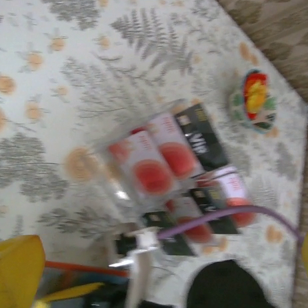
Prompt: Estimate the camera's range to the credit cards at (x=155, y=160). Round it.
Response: 30 cm

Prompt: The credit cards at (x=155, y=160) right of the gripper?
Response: no

